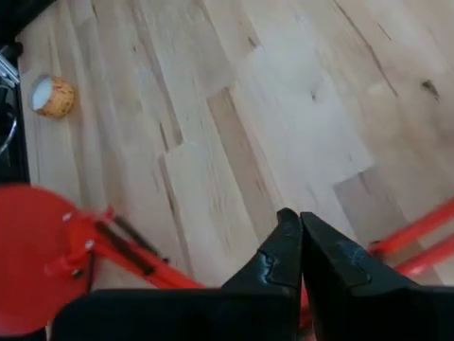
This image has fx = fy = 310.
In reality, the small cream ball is 6.1 cm wide.
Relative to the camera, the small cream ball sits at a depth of 42.6 cm.
